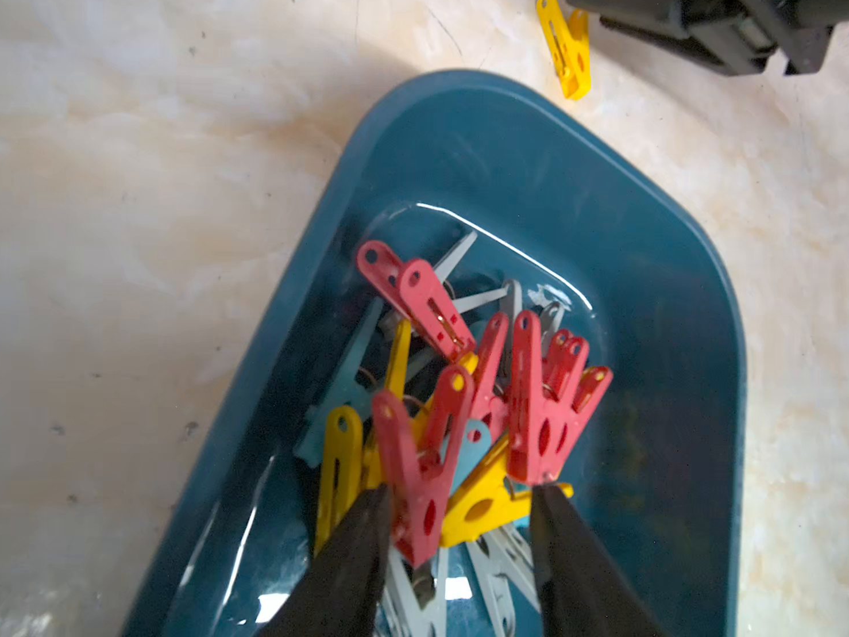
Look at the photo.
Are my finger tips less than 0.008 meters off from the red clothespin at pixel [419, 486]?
no
